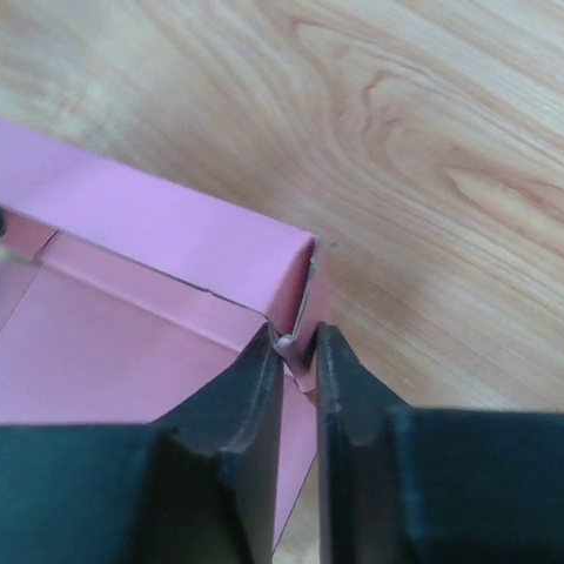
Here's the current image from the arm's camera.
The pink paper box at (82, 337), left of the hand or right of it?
left
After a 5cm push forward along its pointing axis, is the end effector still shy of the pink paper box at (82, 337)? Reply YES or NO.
NO
